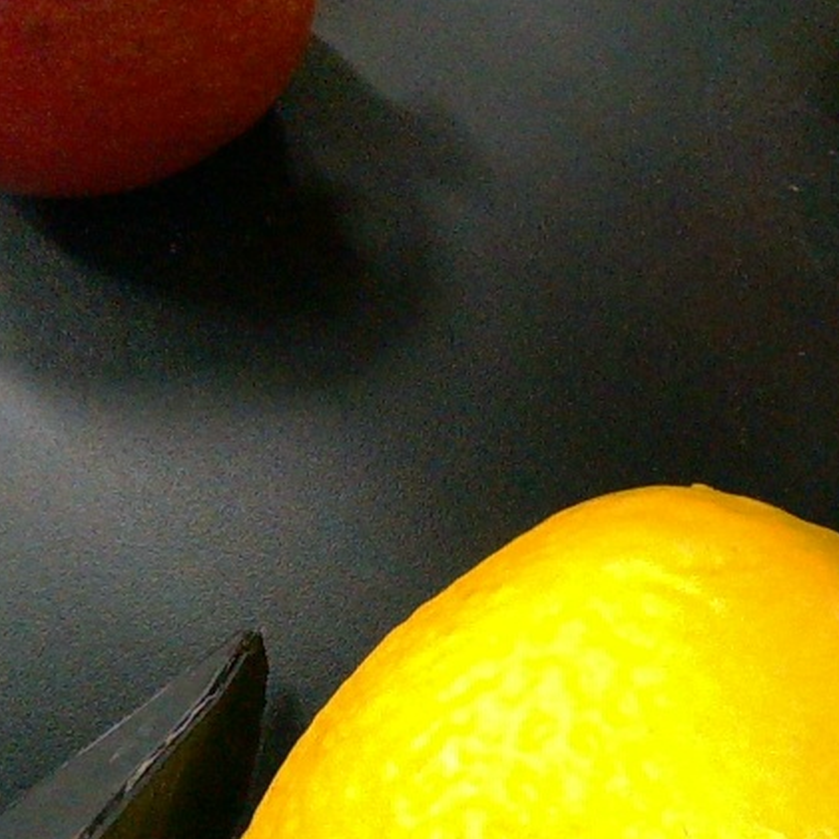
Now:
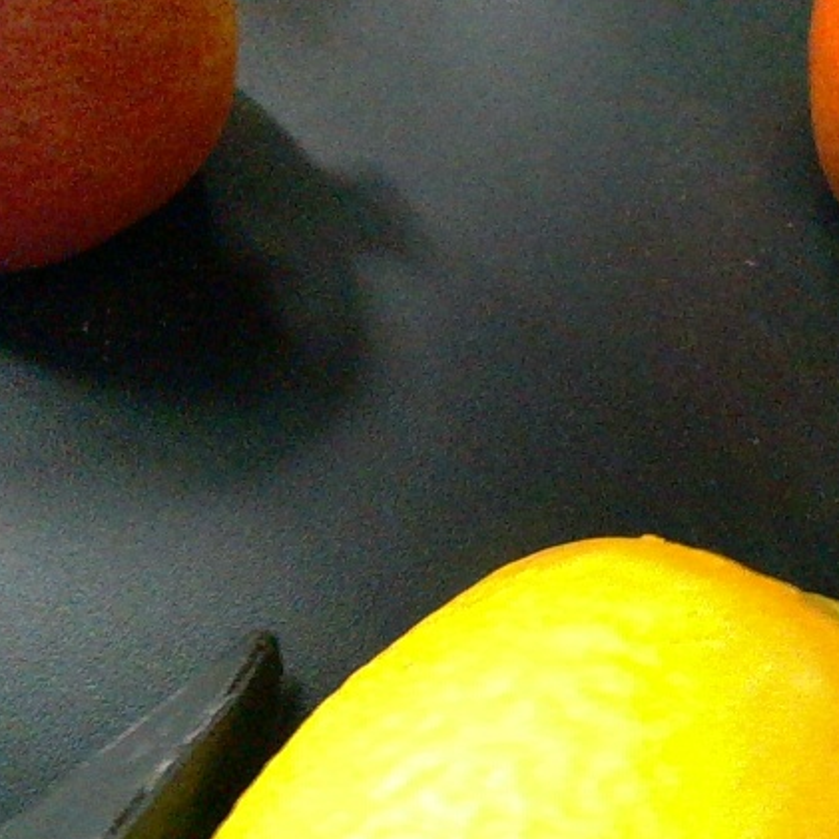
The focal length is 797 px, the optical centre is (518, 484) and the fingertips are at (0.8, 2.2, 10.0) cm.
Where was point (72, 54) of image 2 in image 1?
out of view
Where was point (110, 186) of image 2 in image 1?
[209, 103]
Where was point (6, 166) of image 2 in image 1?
[124, 80]
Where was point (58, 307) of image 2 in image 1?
[150, 230]
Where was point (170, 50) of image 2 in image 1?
out of view
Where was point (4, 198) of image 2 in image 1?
[119, 112]
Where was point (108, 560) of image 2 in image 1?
[202, 460]
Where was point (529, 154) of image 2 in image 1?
[580, 85]
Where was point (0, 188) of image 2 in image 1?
[117, 102]
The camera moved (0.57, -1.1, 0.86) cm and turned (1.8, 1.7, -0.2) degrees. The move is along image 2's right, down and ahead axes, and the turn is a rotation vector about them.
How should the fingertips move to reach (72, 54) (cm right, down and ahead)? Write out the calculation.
In image 1: out of view, so can't triangulate
Estimated depth ≈ 8.3 cm
Right of the camera = (x − centre x) × depth ÷ focal length = (72 − 518) × 8.3 ÷ 797 = -4.6 cm
Down from the camera = (y − centre y) × depth ÷ focal length = (54 − 484) × 8.3 ÷ 797 = -4.5 cm
Offset = (right, down, depth) − fingertips = (-4.6, -4.5, 8.3) − (0.8, 2.2, 10.0) = (-5.4, -6.7, -1.7) cm
Between the fingers? no
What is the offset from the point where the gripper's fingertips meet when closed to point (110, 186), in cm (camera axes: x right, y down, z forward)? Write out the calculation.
In image 1: (209, 103)
Lens distortion: small
With the camera's turn undone = (209, 103) rotated by (-1.8, -1.7, 0.2) degrees = (187, 128)
Disparity in x = 187 − 110 = 77 px
Pixels from centre = 187 − 518 = -331 px
Depth = (focal length × move right − pixels from centre × move ahead) ÷ disparity = (797 × 0.57 − (-331) × 0.86) ÷ 77 = (454.29 − (-284.66)) ÷ 77 = 738.95 ÷ 77 = 9.6 cm
Right of the camera = (x − centre x) × depth ÷ focal length = (110 − 518) × 9.6 ÷ 797 = -4.9 cm
Down from the camera = (y − centre y) × depth ÷ focal length = (186 − 484) × 9.6 ÷ 797 = -3.6 cm
Offset = (right, down, depth) − fingertips = (-4.9, -3.6, 9.6) − (0.8, 2.2, 10.0) = (-5.7, -5.8, -0.4) cm
Between the fingers? no
